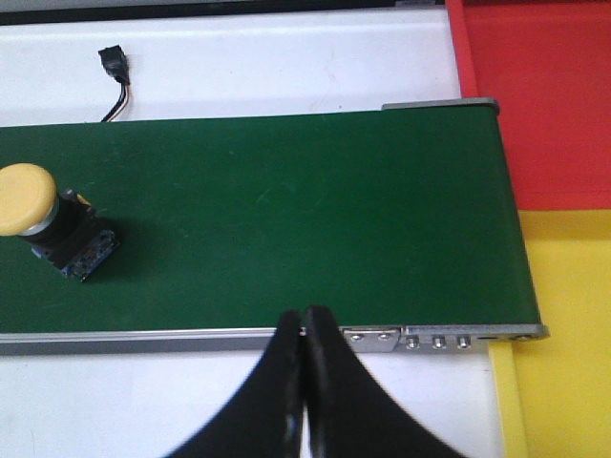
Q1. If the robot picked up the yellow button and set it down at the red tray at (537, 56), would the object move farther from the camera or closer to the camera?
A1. farther

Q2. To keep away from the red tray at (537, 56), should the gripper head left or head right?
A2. left

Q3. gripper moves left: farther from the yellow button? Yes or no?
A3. no

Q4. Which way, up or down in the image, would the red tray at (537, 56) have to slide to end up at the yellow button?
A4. down

